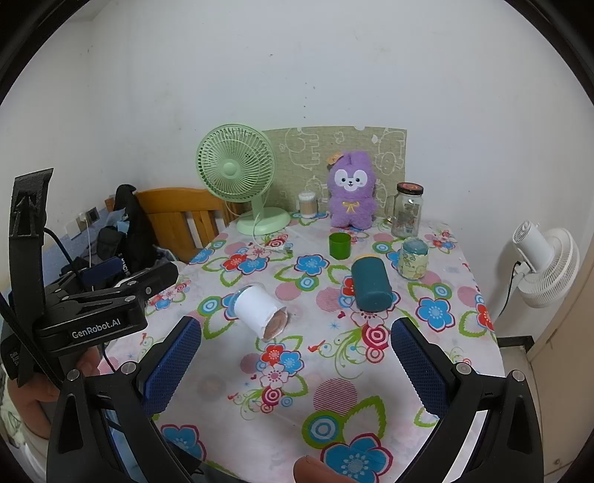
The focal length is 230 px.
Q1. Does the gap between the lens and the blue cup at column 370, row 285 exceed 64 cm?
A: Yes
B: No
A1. B

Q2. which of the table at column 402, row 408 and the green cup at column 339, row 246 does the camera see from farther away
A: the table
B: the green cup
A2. B

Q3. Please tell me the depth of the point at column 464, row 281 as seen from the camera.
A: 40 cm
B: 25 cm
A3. A

